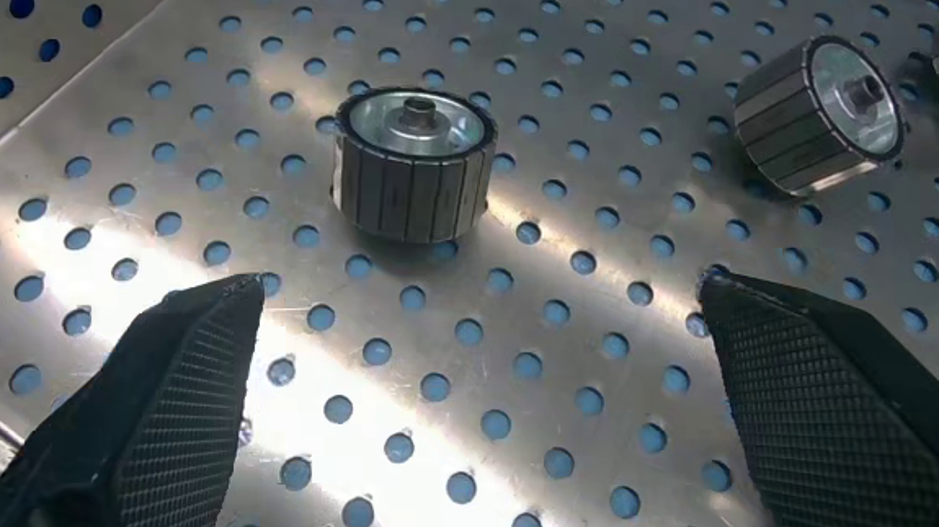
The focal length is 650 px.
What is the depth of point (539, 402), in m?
0.148
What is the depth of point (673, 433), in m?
0.147
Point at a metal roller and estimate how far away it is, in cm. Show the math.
Pixel: (817, 115)
Edge pixels: (748, 150), (886, 82)
Size in pixels = √((886 − 748)² + (150 − 82)²) = 154 px
Actual size ≈ 4.0 cm
Distance = focal length × actual size / size in pixels = 650 × 4.0 / 154 = 16.9 cm
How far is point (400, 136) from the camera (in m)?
0.143
